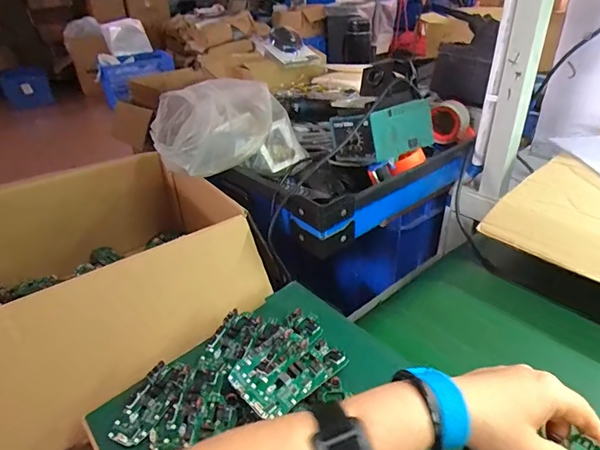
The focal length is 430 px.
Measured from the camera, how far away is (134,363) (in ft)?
1.702

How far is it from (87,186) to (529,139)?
923mm

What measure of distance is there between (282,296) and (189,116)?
43.6 cm

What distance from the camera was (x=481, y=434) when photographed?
11.60 inches

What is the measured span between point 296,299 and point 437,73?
603mm

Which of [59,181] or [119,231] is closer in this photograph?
[59,181]

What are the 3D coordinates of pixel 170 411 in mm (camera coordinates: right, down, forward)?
(-131, 187, 430)

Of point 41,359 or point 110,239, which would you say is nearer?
point 41,359

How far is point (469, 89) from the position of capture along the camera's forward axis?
33.94 inches

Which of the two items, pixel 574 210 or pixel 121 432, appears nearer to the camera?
pixel 121 432

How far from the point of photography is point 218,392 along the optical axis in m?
0.439

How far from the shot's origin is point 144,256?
524 mm

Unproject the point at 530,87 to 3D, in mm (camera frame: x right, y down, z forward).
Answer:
(365, -218, 677)

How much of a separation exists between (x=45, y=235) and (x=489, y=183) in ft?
2.530

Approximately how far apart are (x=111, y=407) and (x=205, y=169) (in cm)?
39.8

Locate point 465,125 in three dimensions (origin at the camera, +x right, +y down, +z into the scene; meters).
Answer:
(0.334, -0.201, 0.864)

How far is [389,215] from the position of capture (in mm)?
718

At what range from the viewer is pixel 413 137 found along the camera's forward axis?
0.750m

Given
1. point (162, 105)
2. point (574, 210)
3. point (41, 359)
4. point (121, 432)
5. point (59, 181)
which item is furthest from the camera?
point (162, 105)

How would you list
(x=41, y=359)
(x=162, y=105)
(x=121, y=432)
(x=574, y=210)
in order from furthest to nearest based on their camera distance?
(x=162, y=105) → (x=574, y=210) → (x=41, y=359) → (x=121, y=432)

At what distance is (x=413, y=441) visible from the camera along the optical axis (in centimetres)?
28.6

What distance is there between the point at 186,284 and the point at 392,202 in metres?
0.351

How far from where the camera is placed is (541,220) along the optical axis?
0.584 metres
